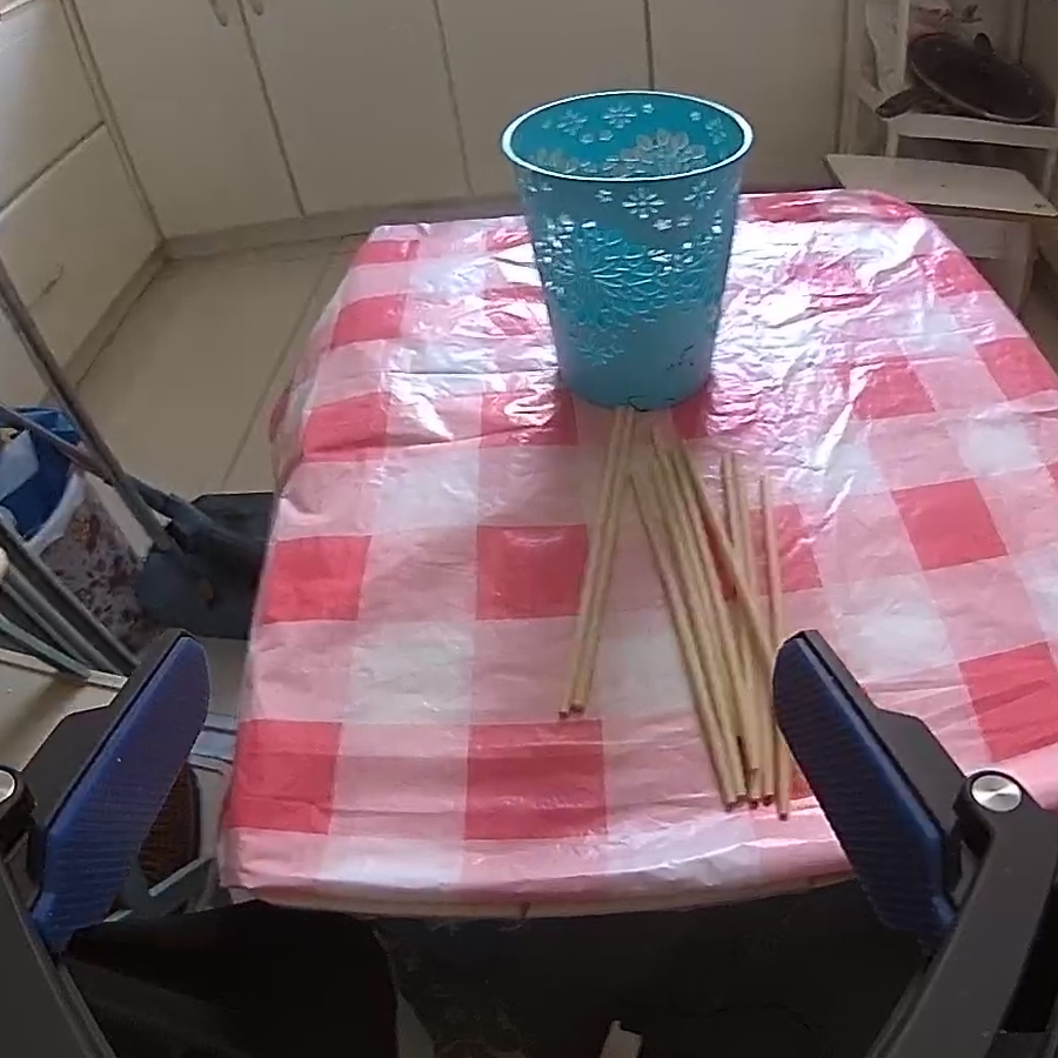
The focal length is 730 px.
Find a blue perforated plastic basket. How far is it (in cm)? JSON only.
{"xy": [662, 268], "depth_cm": 35.1}
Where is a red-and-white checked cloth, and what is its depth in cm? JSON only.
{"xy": [962, 534], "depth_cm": 32.4}
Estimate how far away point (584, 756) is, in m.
0.28
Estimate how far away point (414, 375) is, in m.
0.47
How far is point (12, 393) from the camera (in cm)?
108.9
